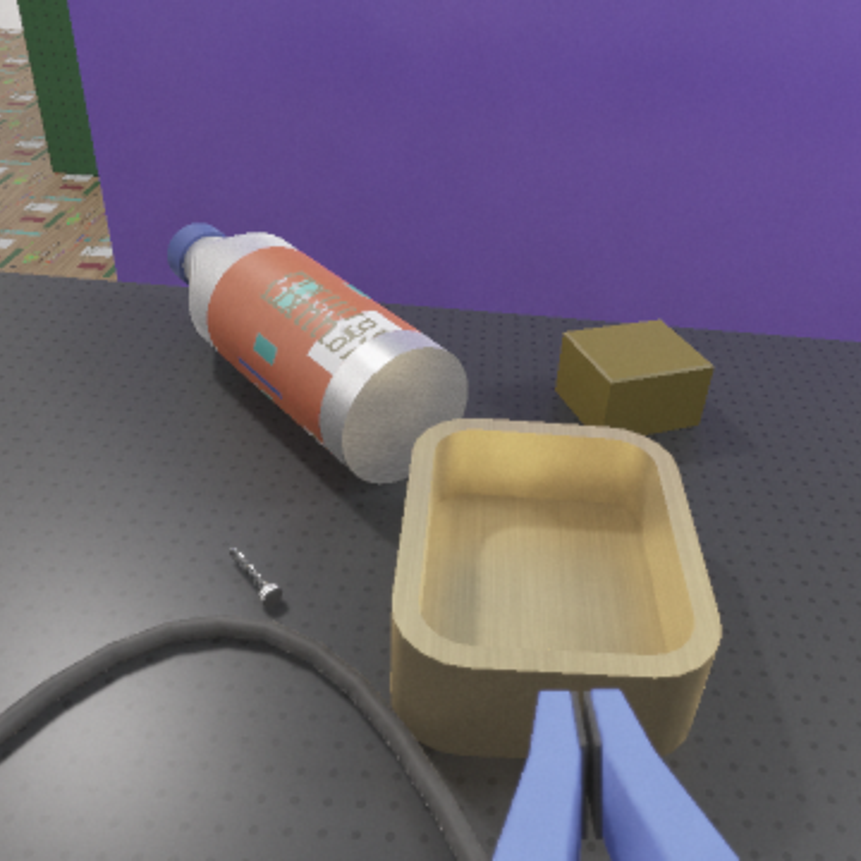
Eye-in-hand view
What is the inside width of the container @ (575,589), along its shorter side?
roughly 3 inches
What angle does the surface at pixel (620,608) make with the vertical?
roughly 90°
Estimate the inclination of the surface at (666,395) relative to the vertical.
roughly 0°
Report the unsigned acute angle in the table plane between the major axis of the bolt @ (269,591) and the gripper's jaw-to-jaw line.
roughly 49°
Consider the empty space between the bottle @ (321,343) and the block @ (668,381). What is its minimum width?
roughly 2 inches
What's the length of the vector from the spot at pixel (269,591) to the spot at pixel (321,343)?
roughly 4 inches
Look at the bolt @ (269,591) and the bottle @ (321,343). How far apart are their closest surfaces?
roughly 2 inches
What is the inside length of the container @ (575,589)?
roughly 4 inches
